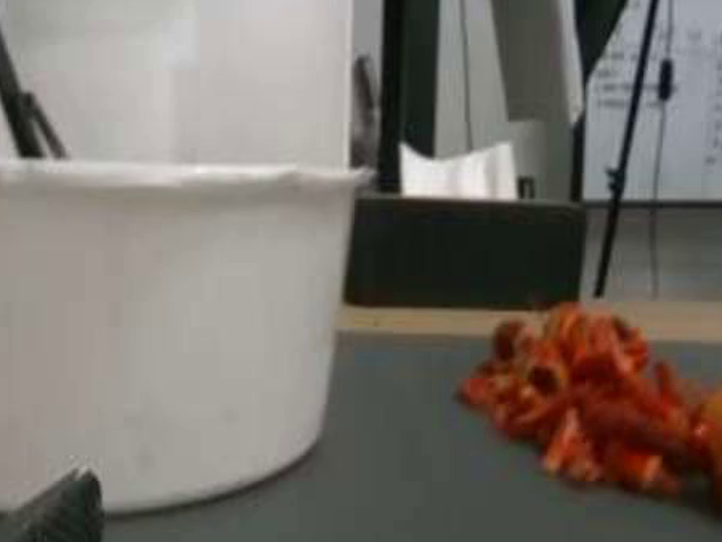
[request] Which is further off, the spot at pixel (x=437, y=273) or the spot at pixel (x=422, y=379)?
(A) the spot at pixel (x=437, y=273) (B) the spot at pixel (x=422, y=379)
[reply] (A)
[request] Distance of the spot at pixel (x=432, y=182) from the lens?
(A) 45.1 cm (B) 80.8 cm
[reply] (B)
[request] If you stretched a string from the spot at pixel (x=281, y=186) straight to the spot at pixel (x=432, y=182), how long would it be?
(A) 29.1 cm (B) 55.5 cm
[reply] (B)
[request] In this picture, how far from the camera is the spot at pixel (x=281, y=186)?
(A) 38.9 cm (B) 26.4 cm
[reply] (B)
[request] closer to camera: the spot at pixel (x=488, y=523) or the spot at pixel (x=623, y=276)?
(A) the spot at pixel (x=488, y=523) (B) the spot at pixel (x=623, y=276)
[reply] (A)
